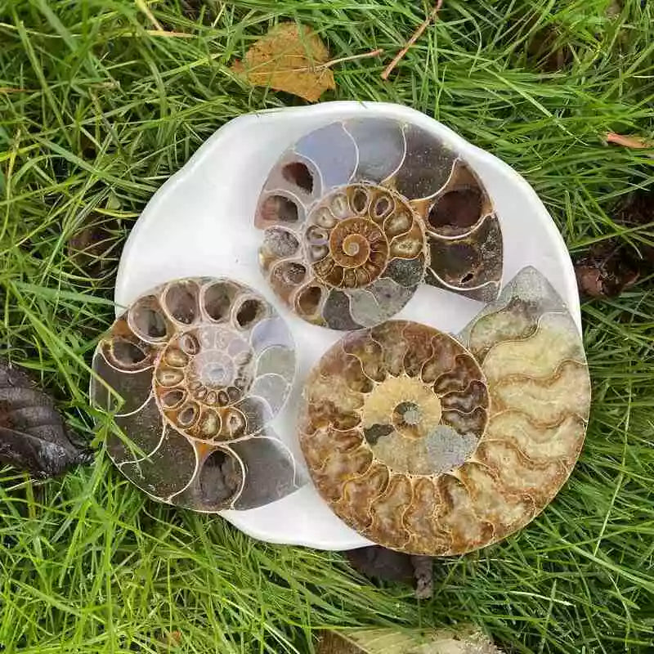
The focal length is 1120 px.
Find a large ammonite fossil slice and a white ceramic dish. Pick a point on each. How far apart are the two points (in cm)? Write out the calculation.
Large ammonite fossil slice: pixel (450, 423), depth ~ 34.5 cm
White ceramic dish: pixel (233, 242), depth ~ 34.5 cm
Offset across the image ~ 8.7 cm
Depth offset = 34.5 - 34.5 = 0.0 cm
Straight-line distance = sqrt(offset across the image**2 + depth offset**2) = sqrt(8.7**2 + 0.0**2) = 8.7 cm
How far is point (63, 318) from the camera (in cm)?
34.7
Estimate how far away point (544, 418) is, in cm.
34.6
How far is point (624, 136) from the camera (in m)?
0.355
